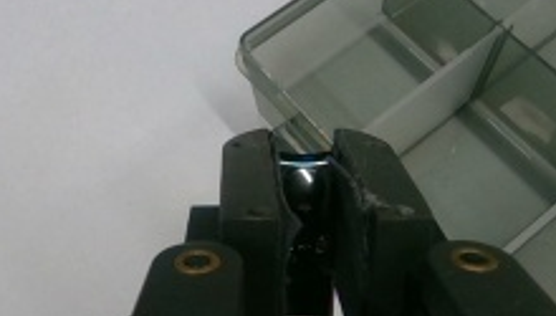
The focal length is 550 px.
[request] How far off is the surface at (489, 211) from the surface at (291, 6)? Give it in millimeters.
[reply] Estimated: 93 mm.
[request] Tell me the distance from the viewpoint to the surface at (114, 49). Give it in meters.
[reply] Maybe 0.225 m.
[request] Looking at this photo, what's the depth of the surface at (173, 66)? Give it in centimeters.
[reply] 21.9 cm from the camera.
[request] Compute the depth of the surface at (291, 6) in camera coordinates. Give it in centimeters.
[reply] I'd say 17.5 cm.
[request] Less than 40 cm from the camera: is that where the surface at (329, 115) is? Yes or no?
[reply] Yes
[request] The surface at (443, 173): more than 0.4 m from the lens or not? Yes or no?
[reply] No
